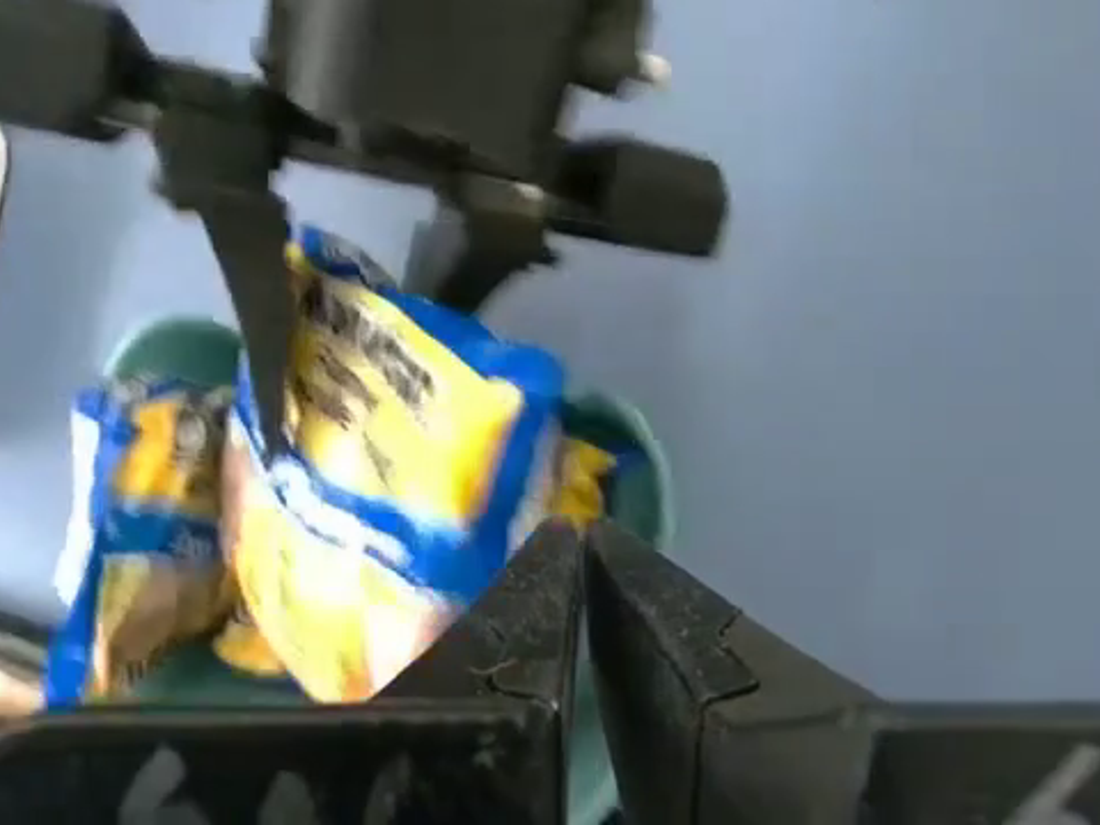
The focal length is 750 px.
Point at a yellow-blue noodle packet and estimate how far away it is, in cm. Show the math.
Pixel: (156, 594)
Edge pixels: (134, 681), (167, 380)
Size in the image = √((167 − 134)² + (681 − 380)²) = 303 px
True size ≈ 10.2 cm
Distance = focal length × true size ÷ size in the image = 750 × 10.2 ÷ 303 = 25.2 cm
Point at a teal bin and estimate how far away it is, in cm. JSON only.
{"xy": [182, 347], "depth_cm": 26.9}
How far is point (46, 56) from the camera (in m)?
0.142
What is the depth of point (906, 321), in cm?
26.3
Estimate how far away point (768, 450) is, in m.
0.276
